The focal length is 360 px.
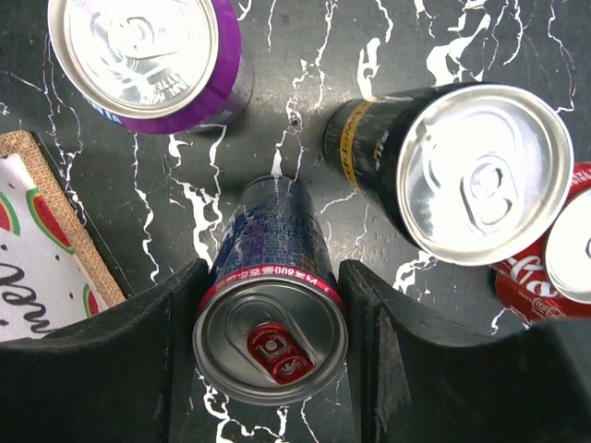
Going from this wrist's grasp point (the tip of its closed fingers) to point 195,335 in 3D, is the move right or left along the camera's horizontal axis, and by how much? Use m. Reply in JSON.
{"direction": "left", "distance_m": 0.023}

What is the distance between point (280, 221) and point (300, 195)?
0.203 feet

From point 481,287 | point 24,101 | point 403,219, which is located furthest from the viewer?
point 481,287

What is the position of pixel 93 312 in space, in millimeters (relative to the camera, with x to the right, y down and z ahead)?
(-127, 55, 226)

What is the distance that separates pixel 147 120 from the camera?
0.130m

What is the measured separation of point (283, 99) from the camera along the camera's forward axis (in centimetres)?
23.4

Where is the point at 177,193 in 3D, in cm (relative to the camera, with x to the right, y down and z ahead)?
(-8.0, -2.1, 24.4)

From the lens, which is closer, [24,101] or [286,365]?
[286,365]

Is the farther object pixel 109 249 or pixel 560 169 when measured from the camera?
pixel 109 249

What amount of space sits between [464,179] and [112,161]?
215 millimetres

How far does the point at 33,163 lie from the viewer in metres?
0.227

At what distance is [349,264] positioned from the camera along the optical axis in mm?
134

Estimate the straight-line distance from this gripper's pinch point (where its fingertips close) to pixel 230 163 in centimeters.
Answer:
11.4

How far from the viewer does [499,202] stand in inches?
4.27

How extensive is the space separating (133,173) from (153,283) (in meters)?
0.079

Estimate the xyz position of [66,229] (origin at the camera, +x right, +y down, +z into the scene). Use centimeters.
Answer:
(-15.2, 0.3, 23.8)

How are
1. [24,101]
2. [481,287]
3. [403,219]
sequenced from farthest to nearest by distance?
[481,287]
[24,101]
[403,219]

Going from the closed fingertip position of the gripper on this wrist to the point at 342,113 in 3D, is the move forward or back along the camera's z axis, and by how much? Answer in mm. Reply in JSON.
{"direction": "forward", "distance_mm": 59}

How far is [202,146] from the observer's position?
23.7 centimetres

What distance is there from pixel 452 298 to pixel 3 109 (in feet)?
1.100

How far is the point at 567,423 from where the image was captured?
35mm

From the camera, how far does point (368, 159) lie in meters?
0.127

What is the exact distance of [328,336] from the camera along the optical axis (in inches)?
4.53

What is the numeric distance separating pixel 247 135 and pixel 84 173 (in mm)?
109

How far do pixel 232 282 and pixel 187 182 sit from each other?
0.152m

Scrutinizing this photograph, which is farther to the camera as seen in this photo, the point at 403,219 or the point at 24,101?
the point at 24,101

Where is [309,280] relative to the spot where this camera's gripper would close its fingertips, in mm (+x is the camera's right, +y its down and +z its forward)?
(12, 0, -39)
